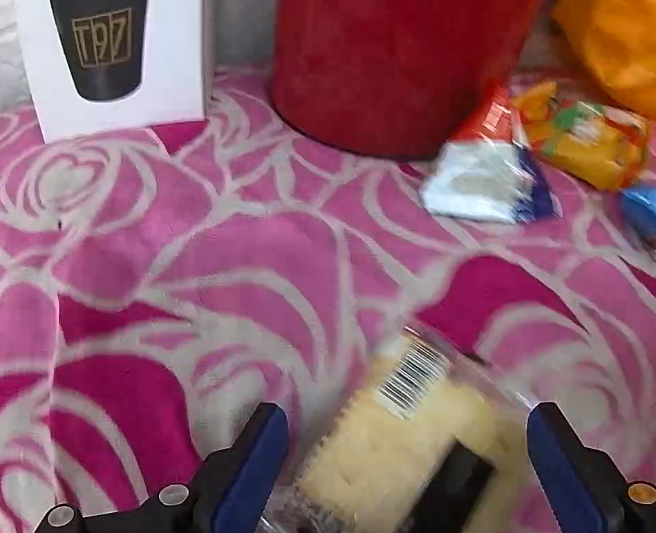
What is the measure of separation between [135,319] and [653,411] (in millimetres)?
199

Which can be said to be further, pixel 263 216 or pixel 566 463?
pixel 263 216

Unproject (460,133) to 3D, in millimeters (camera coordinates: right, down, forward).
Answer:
(54, -57, 169)

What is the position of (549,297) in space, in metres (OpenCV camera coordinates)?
(0.088, 0.012, 0.152)

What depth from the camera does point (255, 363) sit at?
0.128 metres

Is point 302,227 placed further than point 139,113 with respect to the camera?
No

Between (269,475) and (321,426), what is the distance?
0.097 feet

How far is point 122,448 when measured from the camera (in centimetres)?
10.9

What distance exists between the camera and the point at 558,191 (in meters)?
0.188

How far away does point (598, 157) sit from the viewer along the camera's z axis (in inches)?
7.19

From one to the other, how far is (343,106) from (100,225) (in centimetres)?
11.7

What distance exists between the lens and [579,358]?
138 millimetres

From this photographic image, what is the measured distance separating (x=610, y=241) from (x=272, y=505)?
0.613ft

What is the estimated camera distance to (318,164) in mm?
185

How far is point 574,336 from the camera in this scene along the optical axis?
0.144 m

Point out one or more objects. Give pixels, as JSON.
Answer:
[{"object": "black band", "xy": [436, 516]}]

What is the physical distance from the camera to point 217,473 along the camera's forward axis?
0.265 feet

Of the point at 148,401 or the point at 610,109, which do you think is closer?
the point at 148,401
